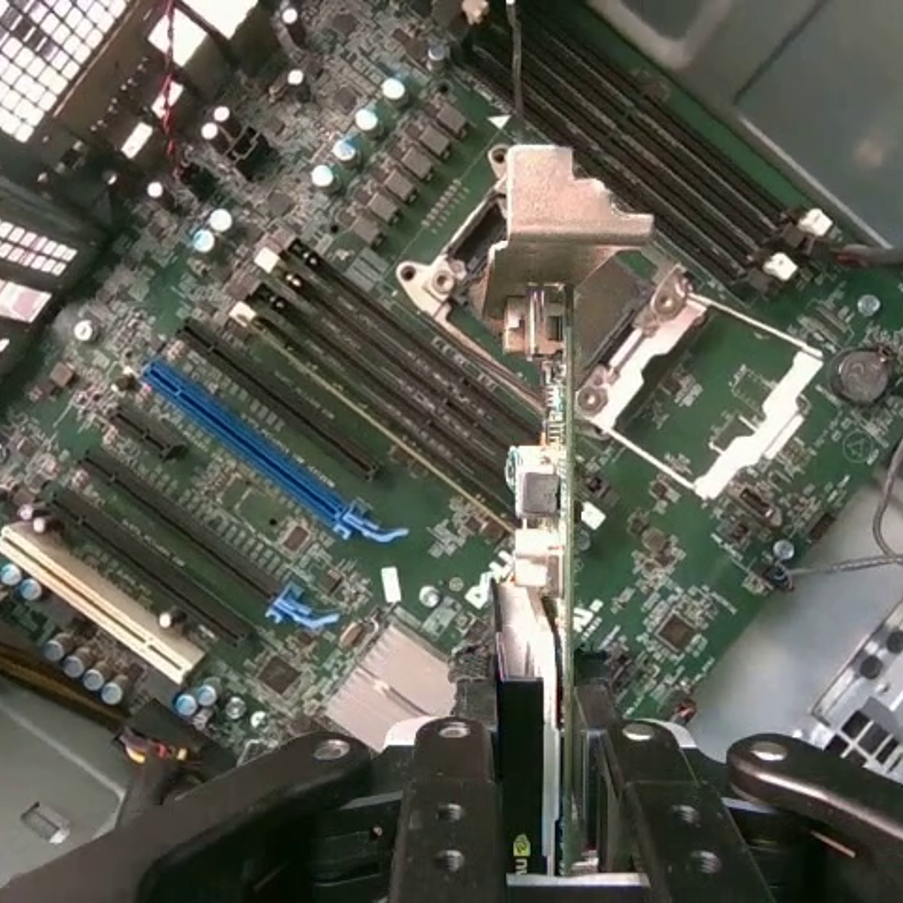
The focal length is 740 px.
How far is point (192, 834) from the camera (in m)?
0.086
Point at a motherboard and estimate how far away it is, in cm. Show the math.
Location: (234, 499)
Opposite edges: (140, 200), (727, 648)
Span in the image = sqrt((727 - 140)**2 + (648 - 200)**2) = 738 px
Actual span ~ 28.6 cm
Depth = focal length * actual span / span in the image = 740 * 28.6 / 738 = 28.7 cm
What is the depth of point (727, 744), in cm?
31.8
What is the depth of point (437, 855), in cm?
7.9
